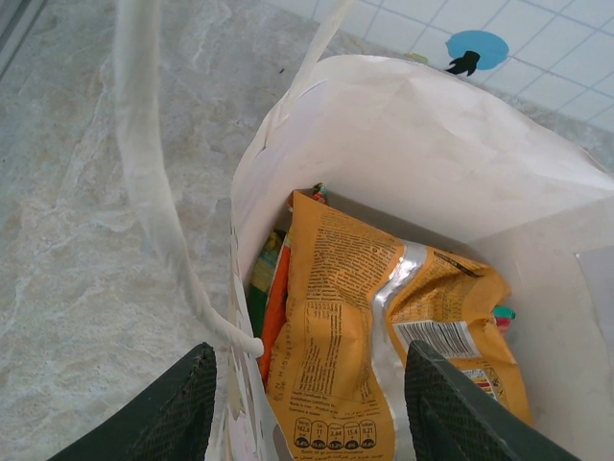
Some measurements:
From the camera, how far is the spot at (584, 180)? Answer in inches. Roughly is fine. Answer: Estimated at 7 inches.
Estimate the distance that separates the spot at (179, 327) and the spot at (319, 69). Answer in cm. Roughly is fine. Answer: Straight line: 28 centimetres.
